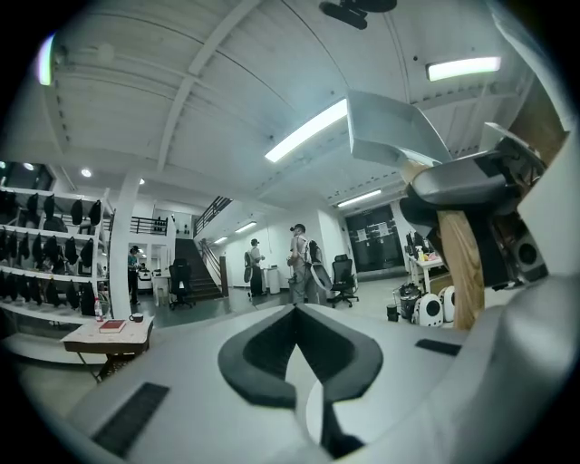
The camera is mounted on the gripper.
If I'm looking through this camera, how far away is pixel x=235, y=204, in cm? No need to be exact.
roughly 370 centimeters
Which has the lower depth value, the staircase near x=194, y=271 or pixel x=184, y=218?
the staircase near x=194, y=271
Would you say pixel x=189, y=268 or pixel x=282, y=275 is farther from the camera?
pixel x=282, y=275
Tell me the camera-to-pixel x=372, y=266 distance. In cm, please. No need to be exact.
roughly 458 centimeters
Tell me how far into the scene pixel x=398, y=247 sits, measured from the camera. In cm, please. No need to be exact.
roughly 409 centimeters
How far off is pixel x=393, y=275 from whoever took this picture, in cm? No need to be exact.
roughly 412 centimeters
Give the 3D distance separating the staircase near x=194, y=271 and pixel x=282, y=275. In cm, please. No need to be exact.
roughly 305 centimeters
